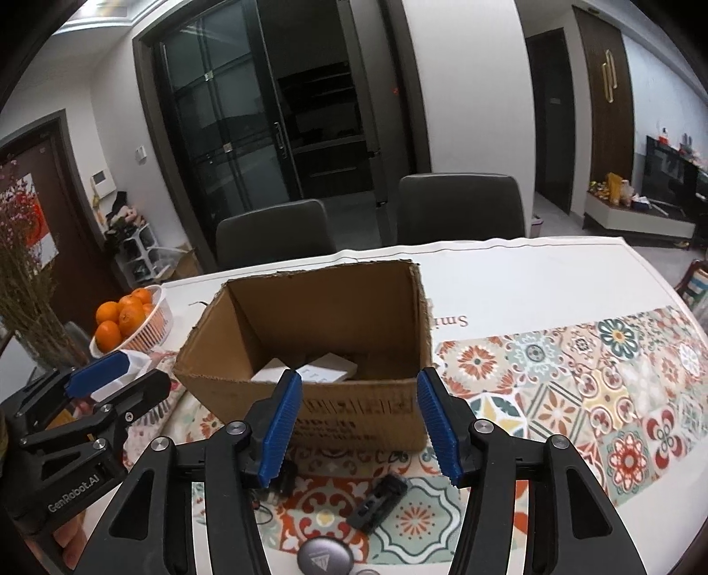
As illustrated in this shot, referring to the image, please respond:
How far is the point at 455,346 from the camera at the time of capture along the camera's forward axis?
14.42 inches

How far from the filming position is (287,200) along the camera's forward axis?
1.490 m

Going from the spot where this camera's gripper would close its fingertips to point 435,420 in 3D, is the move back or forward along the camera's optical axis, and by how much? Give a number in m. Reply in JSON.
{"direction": "back", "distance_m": 0.052}

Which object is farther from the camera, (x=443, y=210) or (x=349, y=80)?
(x=349, y=80)

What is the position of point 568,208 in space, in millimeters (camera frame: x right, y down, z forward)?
(2237, -1027, 2122)

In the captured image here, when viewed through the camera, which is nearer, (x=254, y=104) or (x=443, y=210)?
(x=443, y=210)

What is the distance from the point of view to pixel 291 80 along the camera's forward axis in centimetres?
237.0

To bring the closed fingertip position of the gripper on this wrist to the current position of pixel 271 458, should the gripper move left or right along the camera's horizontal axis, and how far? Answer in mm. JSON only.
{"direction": "left", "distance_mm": 25}

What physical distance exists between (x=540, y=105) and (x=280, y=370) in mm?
3756

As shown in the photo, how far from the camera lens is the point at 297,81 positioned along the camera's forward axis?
7.813 feet

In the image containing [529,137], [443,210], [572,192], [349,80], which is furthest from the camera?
[349,80]

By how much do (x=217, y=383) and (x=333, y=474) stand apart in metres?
0.162

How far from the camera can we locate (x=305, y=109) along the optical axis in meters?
2.660

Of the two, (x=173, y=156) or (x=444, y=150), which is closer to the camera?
(x=444, y=150)

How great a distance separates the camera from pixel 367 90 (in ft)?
3.768

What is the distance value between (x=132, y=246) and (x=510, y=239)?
2.100 meters

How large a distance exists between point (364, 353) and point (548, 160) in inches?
136.74

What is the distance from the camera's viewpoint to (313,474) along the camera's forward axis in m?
0.259

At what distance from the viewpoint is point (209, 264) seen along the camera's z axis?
1.729m

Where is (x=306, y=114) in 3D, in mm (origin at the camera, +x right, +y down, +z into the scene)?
(-635, -2328, 2711)

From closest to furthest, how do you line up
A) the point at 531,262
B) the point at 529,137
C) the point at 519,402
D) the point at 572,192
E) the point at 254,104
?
1. the point at 519,402
2. the point at 531,262
3. the point at 529,137
4. the point at 254,104
5. the point at 572,192

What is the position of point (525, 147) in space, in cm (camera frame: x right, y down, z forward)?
(86.5, -81.8, 104.4)

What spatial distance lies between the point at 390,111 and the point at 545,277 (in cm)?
127.6

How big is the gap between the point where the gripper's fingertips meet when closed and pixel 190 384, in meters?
0.182

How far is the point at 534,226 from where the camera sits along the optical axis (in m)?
1.569

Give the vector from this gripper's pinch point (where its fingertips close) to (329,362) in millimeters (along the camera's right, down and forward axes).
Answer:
(-38, 38, 216)

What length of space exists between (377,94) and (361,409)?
1553 millimetres
